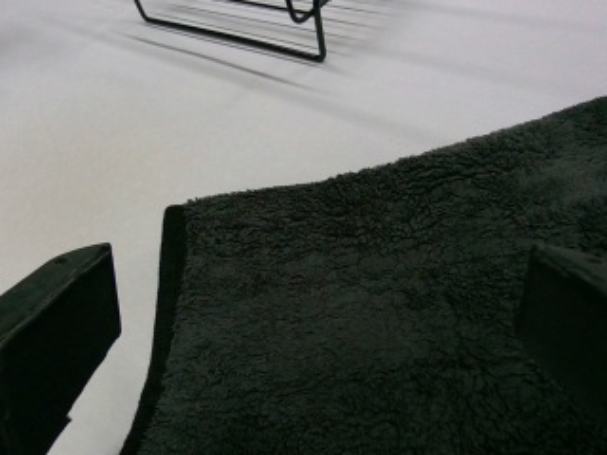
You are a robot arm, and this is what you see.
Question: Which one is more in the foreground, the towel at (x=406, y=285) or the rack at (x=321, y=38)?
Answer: the towel

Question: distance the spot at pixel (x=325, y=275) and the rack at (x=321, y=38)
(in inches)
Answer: 6.7 inches

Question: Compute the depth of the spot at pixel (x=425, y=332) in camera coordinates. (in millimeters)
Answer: 128 millimeters

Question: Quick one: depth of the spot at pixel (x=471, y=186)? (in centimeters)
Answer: 16.0 centimeters

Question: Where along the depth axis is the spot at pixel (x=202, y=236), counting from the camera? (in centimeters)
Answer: 16.8 centimeters

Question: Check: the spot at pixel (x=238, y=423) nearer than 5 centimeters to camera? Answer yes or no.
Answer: no

